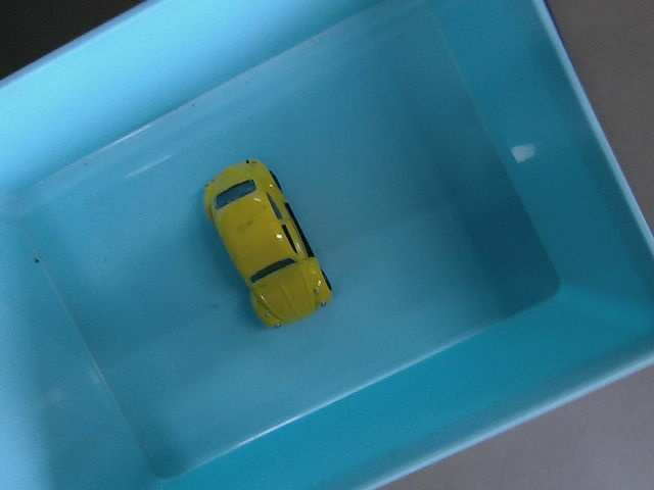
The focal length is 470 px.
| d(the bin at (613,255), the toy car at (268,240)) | 18.0 cm. |
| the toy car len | 10.5 cm. |
